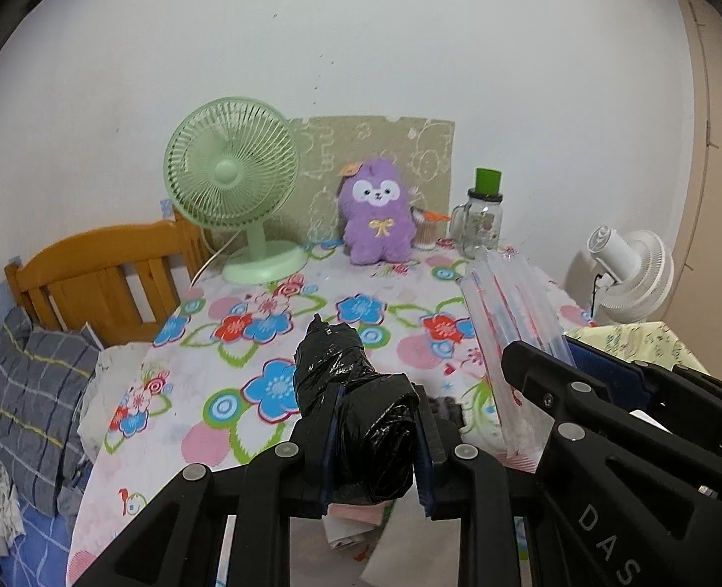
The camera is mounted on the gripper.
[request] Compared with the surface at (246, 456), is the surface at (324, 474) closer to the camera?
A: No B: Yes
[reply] B
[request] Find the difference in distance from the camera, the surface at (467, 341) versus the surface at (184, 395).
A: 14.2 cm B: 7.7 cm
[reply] B
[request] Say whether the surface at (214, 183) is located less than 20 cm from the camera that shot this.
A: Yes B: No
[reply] B
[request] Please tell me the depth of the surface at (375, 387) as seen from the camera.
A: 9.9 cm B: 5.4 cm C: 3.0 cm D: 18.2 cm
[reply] A
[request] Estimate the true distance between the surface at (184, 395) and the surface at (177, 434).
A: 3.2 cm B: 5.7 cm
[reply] B
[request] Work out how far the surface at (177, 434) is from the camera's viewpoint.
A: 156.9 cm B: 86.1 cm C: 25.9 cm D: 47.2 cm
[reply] C
